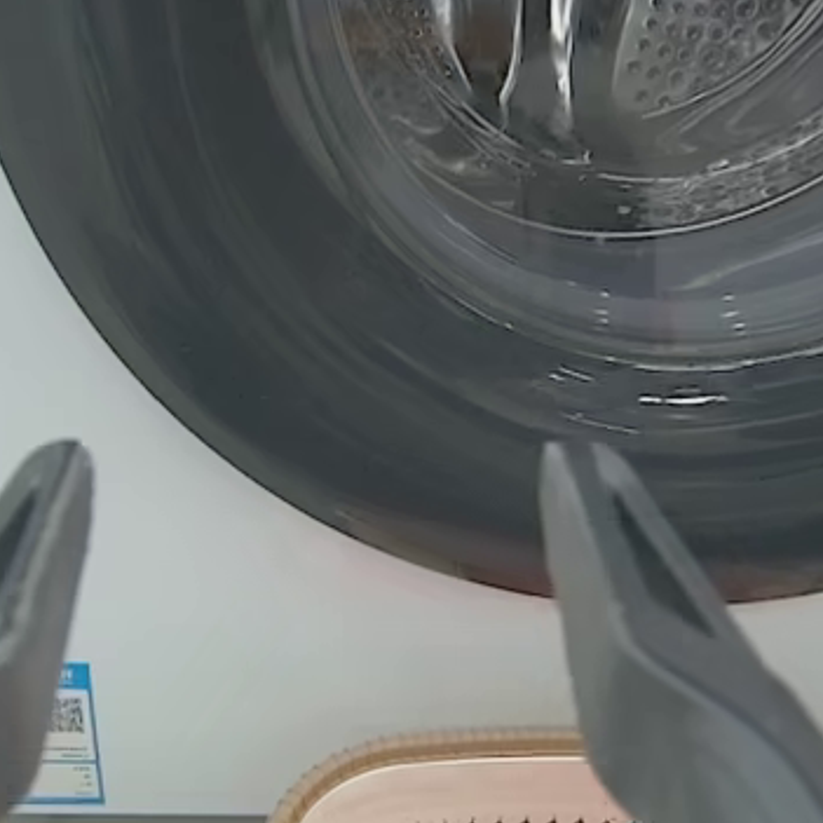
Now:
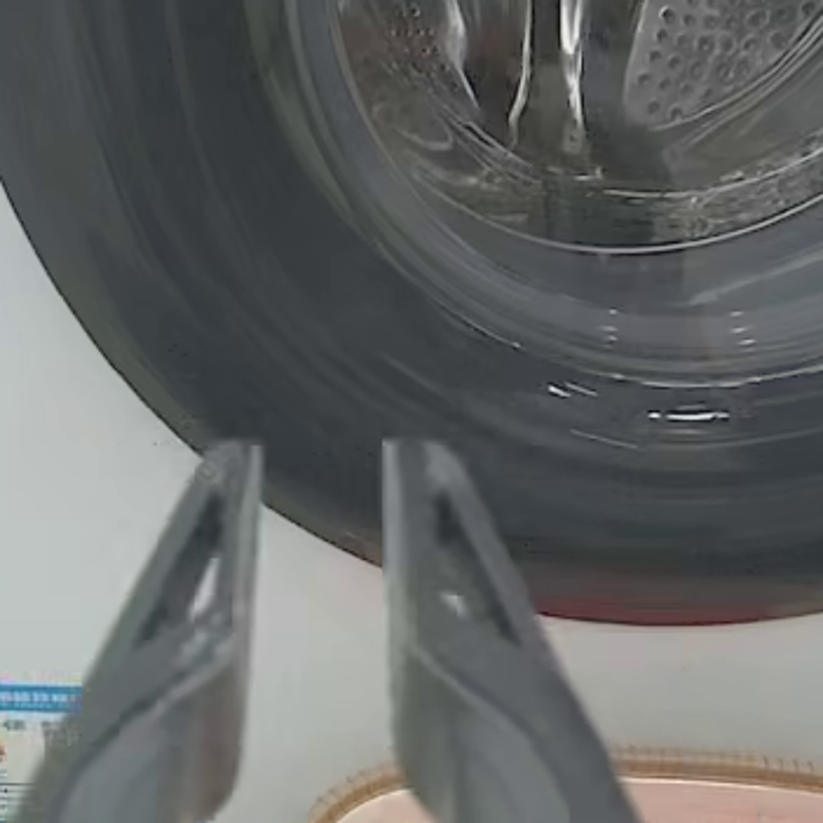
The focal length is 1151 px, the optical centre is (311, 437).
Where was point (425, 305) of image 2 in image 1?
[417, 287]
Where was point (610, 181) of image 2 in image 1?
[601, 166]
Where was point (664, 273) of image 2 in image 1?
[657, 257]
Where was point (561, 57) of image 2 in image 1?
[551, 42]
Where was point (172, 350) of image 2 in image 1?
[164, 328]
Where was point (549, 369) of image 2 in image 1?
[539, 352]
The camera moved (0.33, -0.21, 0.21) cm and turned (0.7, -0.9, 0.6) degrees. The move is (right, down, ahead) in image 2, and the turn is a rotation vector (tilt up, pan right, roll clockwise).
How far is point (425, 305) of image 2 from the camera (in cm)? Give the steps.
Same point in image 1: (417, 287)
Lens distortion: small
With the camera's turn undone = (417, 287) rotated by (-0.7, 0.9, -0.6) degrees = (434, 300)
Parallax in x = 434 - 425 = 9 px, too small to triangulate
Estimated depth ≈ 42.0 cm
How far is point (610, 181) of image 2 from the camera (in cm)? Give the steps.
Same point in image 1: (601, 166)
Lens distortion: small
With the camera's turn undone = (601, 166) rotated by (-0.7, 0.9, -0.6) degrees = (617, 177)
Parallax in x = 617 - 610 = 7 px, too small to triangulate
Estimated depth ≈ 43.3 cm
